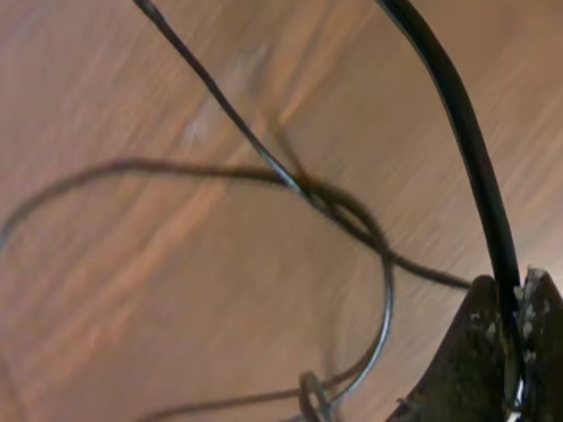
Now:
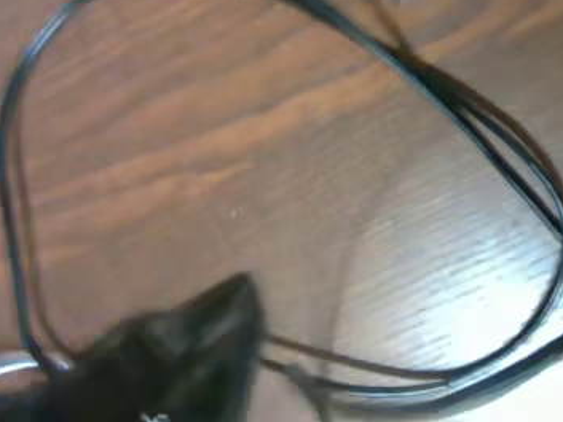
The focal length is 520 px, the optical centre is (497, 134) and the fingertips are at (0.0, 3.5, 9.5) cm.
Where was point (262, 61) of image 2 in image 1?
[129, 215]
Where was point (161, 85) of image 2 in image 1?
[70, 261]
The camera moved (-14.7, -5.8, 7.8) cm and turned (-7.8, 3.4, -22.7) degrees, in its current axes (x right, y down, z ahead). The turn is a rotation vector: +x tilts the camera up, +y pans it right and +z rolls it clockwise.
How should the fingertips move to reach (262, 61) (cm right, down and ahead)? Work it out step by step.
Same point in image 1: (129, 215)
Lens distortion: small
Corrected for the turn = (129, 215) rotated by (7.8, -3.4, 22.7) degrees = (89, -14)
Disparity in x = 89 - 262 = -173 px
Pixels from centre = 89 - 497 = -408 px
Depth = (focal length × move right - pixels from centre × move ahead) / disparity = (520 × (-14.7) - (-408) × 7.8) / (-173) = (-7644 - (-3182.4)) / (-173) = -4461.6 / (-173) = 25.8 cm
Right of the camera ≈ -11.8 cm
Down from the camera ≈ -3.7 cm
From the fingertips = (right, down, depth) - fingertips = (-11.8, -3.7, 25.8) - (0.0, 3.5, 9.5) = (-11.8, -7.2, 16.3) cm
Between the fingers? no
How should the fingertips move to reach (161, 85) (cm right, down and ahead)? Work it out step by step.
Same point in image 1: (70, 261)
Lens distortion: small
Corrected for the turn = (70, 261) rotated by (7.8, -3.4, 22.7) degrees = (14, 6)
Disparity in x = 14 - 161 = -147 px
Pixels from centre = 14 - 497 = -483 px
Depth = (focal length × move right - pixels from centre × move ahead) / disparity = (520 × (-14.7) - (-483) × 7.8) / (-147) = (-7644 - (-3767.4)) / (-147) = -3876.6 / (-147) = 26.4 cm
Right of the camera ≈ -17.3 cm
Down from the camera ≈ -2.5 cm
From the fingertips = (right, down, depth) - fingertips = (-17.3, -2.5, 26.4) - (0.0, 3.5, 9.5) = (-17.3, -6.0, 16.9) cm
Between the fingers? no
